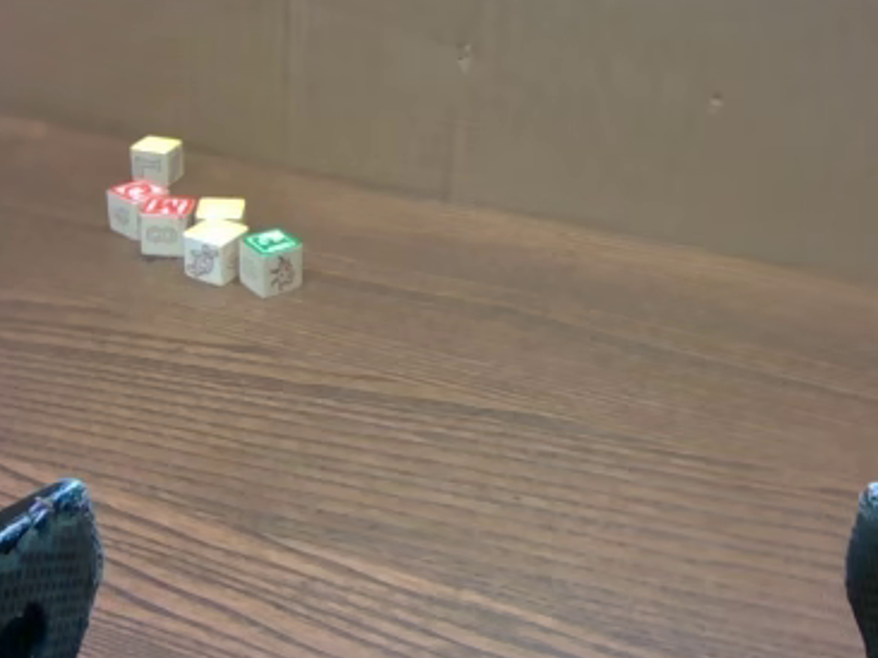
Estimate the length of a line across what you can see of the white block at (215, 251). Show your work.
True span ~ 3.9 cm
Opposite edges: (215, 222), (215, 284)
Span in the image = 284 - 222 = 62 px
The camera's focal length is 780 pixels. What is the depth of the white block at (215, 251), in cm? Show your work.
Distance from the camera = focal length * true span / span in the image = 780 * 3.9 / 62 = 49.1 cm
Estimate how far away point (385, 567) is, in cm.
31.1
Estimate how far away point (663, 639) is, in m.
0.295
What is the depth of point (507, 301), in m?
0.512
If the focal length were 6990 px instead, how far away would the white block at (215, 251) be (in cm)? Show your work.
Distance from the camera = focal length * true span / span in the image = 6990 * 3.9 / 62 = 439.7 cm
